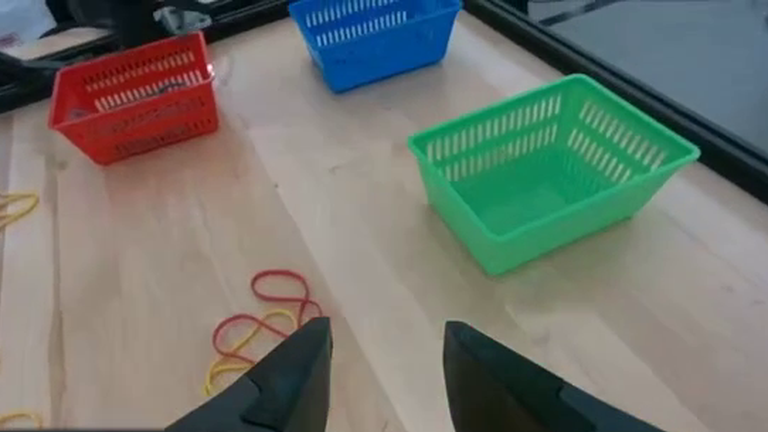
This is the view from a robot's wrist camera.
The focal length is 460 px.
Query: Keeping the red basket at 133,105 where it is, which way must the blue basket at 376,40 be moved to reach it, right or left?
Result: left
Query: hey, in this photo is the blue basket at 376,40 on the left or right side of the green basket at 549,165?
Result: left
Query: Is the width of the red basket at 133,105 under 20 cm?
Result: yes
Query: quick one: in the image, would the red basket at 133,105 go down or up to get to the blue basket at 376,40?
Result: up
